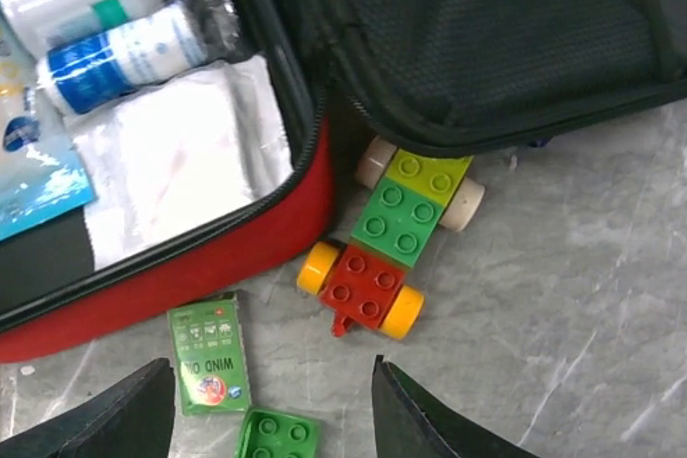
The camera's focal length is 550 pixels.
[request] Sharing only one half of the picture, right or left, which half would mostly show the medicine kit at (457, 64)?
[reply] right
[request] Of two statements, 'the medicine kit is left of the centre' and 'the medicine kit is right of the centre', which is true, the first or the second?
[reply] the second
